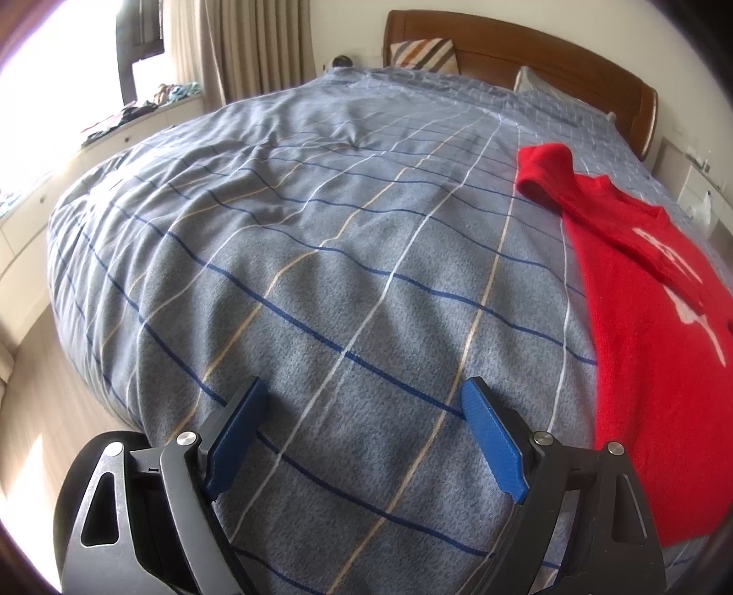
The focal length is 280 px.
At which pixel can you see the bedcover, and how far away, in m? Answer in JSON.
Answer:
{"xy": [298, 238], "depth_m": 0.162}

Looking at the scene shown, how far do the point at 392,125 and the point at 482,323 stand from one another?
1.163ft

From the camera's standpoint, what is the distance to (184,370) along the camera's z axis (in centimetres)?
10.4

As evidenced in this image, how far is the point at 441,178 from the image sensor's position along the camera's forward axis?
226 millimetres

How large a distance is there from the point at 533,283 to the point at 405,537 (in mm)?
142

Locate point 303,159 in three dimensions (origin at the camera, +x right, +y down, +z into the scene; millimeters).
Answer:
(-60, -146, 254)

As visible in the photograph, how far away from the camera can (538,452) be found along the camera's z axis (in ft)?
0.202

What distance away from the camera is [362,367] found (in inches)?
4.38

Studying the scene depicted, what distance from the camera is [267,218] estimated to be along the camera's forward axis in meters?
0.176

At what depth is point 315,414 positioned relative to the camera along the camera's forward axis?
0.332 feet

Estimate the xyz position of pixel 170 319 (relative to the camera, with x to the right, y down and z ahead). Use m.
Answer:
(-0.095, 0.008, 0.116)

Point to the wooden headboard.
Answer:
[527,51]

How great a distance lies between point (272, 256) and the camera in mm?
147

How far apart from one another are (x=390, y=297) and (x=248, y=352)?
69 mm

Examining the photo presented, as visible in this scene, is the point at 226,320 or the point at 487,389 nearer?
the point at 487,389

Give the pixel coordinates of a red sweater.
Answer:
(642,321)

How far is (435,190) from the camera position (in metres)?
0.205

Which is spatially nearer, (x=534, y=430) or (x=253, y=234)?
(x=534, y=430)

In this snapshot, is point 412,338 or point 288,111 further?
point 288,111

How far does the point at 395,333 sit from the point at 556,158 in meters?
0.259
